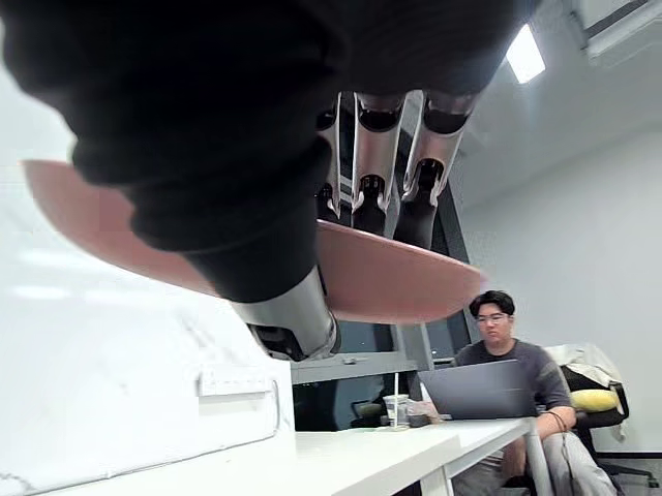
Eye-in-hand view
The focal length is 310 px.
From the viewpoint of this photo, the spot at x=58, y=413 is 582 mm away.
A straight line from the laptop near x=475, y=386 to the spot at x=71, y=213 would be 1072 mm long.
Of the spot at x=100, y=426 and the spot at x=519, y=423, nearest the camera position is the spot at x=100, y=426.
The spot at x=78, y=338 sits 622 mm from the camera.
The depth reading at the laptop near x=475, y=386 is 948 mm.
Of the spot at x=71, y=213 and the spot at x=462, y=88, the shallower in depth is the spot at x=462, y=88.
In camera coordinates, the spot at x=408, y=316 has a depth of 176 mm.
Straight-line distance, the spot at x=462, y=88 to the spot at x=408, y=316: 126 mm.
